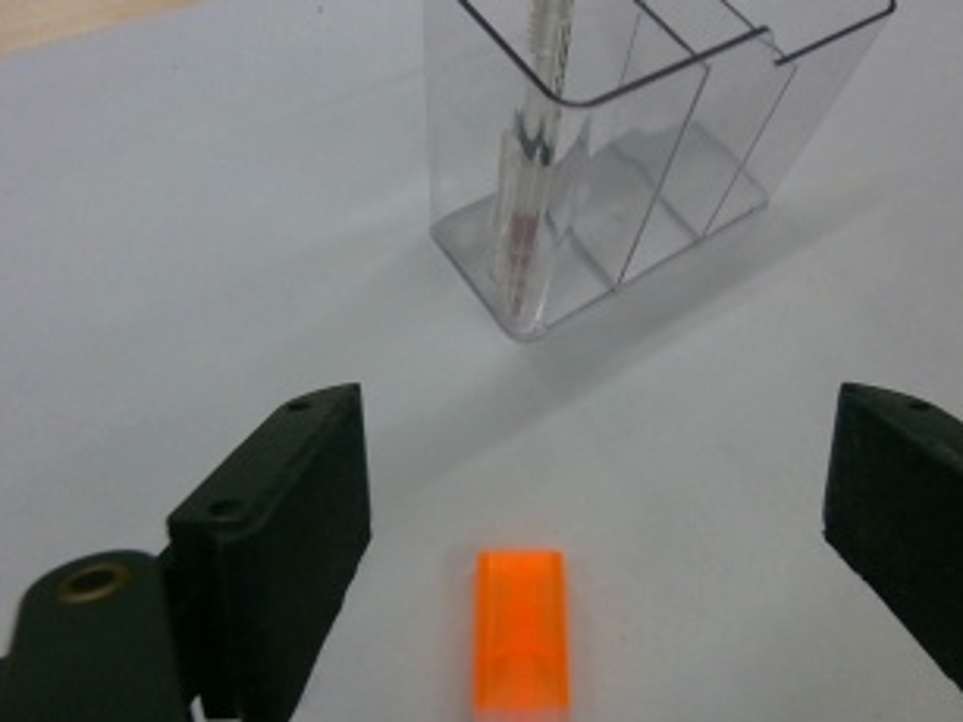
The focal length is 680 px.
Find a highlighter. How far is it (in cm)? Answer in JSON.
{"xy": [519, 629], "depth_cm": 17.8}
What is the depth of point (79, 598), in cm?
6.2
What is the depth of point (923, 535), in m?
0.080
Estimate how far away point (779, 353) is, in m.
0.245
